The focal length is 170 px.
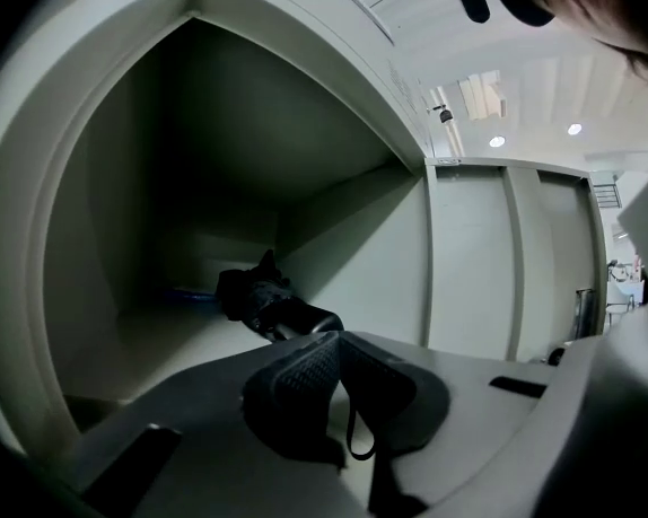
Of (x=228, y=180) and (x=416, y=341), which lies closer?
(x=416, y=341)

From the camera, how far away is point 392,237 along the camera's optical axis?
204 millimetres

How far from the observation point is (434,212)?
0.149 meters

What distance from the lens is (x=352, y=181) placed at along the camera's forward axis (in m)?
0.268

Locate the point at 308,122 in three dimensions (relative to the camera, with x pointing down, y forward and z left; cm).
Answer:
(-13.1, 13.6, 1.7)

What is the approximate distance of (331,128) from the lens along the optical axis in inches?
5.64

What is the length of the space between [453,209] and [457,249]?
0.046 meters

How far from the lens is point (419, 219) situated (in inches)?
6.95

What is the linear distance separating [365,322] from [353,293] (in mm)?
44

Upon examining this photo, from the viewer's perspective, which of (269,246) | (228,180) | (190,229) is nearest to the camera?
(228,180)

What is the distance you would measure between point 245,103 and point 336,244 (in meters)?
0.226

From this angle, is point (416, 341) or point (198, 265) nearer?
point (416, 341)

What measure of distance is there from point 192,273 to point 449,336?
465mm

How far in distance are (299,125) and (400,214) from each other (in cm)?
15.4

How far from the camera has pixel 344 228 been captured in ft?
0.895

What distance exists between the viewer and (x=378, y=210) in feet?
0.733

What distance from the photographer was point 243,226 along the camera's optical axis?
405mm

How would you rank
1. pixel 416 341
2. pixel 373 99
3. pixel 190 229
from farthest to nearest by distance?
pixel 190 229 > pixel 416 341 > pixel 373 99

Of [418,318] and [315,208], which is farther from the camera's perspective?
[315,208]

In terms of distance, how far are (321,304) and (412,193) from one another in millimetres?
229

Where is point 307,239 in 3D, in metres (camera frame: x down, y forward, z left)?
(-0.040, 0.350, 0.034)

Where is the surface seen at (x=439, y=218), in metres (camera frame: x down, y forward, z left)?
(-0.040, 0.147, -0.116)

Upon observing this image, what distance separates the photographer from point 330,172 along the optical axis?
24.6cm
